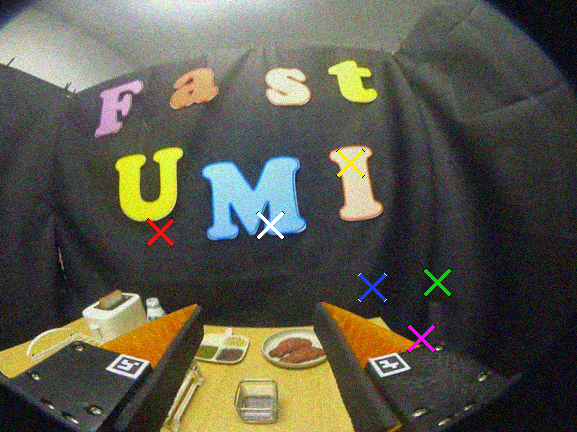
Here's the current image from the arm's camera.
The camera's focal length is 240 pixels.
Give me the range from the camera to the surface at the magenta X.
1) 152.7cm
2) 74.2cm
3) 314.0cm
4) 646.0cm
2) 74.2cm
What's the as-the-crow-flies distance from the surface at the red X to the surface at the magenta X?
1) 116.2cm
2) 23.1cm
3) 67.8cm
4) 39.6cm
1) 116.2cm
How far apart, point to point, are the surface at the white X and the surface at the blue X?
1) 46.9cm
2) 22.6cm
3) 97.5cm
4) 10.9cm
1) 46.9cm
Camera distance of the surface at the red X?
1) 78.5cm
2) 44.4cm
1) 78.5cm
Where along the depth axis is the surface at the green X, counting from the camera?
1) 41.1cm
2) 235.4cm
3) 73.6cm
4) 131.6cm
3) 73.6cm
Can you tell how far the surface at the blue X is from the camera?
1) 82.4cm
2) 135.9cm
1) 82.4cm
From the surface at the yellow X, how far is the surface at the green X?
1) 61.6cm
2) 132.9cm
1) 61.6cm
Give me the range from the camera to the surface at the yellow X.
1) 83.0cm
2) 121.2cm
1) 83.0cm
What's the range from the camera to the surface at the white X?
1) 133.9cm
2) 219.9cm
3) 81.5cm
3) 81.5cm
